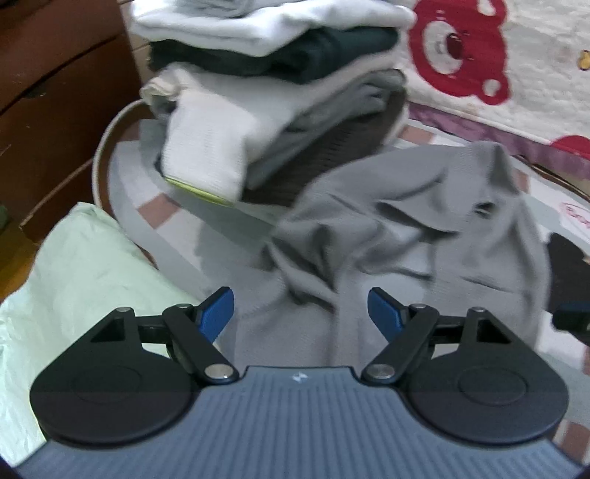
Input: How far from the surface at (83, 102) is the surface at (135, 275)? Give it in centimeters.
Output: ~32.6 cm
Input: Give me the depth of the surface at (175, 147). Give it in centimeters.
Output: ~17.9 cm
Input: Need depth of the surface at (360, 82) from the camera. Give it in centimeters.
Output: ~27.5 cm
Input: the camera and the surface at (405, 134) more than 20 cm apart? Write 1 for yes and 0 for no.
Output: 1
